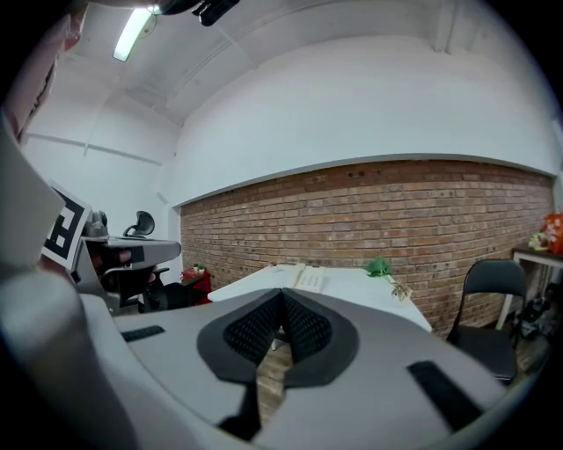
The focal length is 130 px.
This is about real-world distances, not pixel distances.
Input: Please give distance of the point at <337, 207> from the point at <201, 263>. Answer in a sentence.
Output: The point at <337, 207> and the point at <201, 263> are 163 centimetres apart.
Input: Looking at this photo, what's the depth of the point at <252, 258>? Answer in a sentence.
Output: The camera is separated from the point at <252, 258> by 112 centimetres.
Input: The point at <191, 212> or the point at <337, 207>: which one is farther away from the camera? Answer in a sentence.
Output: Of the point at <191, 212> and the point at <337, 207>, the one farther from the camera is the point at <191, 212>.
